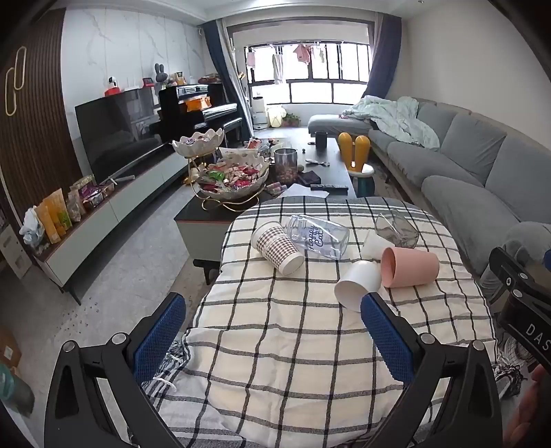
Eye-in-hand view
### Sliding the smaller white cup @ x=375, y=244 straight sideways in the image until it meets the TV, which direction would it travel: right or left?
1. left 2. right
1

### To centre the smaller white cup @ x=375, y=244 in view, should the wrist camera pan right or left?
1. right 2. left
1

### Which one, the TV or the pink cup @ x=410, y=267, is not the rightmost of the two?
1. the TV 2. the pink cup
1

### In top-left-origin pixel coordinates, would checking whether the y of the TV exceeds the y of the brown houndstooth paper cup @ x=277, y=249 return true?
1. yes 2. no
2

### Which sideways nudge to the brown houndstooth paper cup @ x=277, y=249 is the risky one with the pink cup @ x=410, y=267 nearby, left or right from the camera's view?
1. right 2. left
1

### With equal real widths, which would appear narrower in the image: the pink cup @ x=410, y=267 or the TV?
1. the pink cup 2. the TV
2

